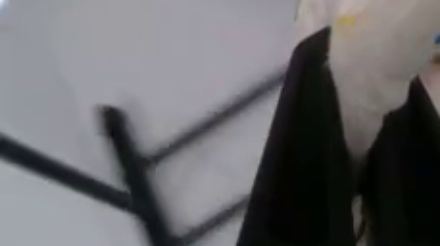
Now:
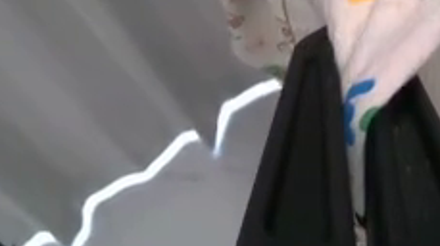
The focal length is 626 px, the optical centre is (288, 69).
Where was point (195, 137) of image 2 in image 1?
out of view
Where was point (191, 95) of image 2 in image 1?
out of view
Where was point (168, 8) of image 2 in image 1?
out of view
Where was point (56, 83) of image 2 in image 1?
out of view
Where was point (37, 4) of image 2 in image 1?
out of view
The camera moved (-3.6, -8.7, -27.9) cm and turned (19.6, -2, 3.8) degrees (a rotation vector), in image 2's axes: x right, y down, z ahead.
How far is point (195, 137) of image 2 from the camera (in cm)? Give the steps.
Match in image 1: out of view, so can't triangulate
Depth by eye: about 160.0 cm
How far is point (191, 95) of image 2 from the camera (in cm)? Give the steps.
Match in image 1: out of view, so can't triangulate
Depth by eye: about 154.8 cm
